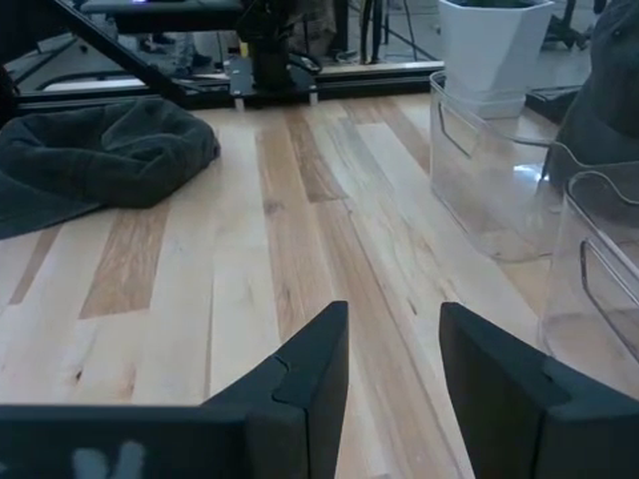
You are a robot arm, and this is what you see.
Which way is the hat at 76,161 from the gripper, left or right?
left
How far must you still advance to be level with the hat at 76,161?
28.0 cm
